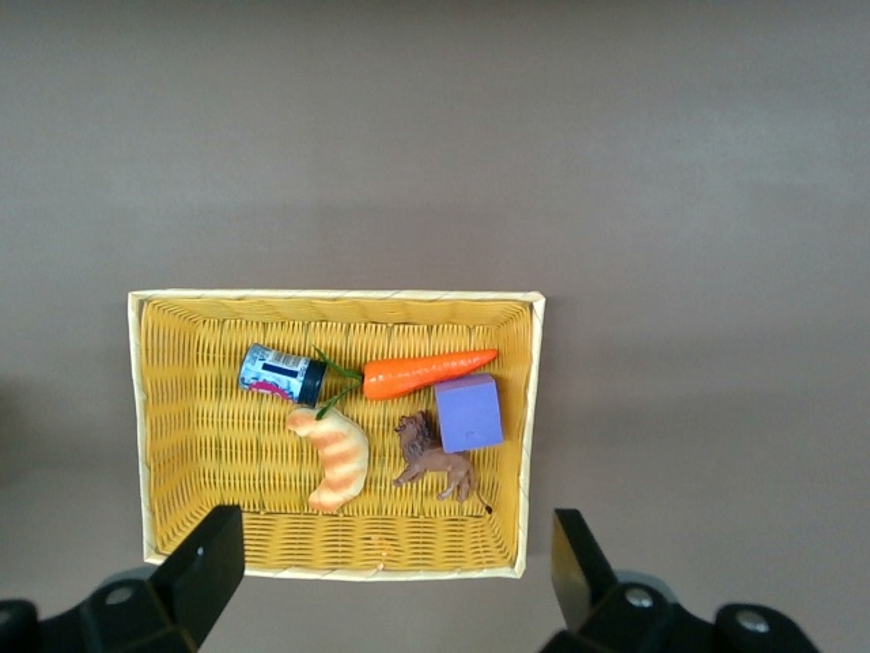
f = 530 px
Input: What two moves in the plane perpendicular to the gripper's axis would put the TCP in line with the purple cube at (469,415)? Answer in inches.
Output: right: 1.7 in, down: 2.5 in
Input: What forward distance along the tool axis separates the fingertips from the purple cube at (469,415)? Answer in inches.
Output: 13.4 in
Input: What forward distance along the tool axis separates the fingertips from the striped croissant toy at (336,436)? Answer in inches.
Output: 14.4 in
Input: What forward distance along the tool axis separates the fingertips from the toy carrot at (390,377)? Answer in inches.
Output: 14.4 in
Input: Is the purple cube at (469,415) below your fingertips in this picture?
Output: no
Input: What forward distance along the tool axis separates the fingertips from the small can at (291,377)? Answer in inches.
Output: 13.8 in
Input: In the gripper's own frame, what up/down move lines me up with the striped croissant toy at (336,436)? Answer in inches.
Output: down: 3.6 in
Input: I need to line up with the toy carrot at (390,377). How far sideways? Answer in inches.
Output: left: 1.3 in
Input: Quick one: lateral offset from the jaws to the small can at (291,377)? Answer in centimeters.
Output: left: 12.9 cm
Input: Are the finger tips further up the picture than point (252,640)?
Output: yes
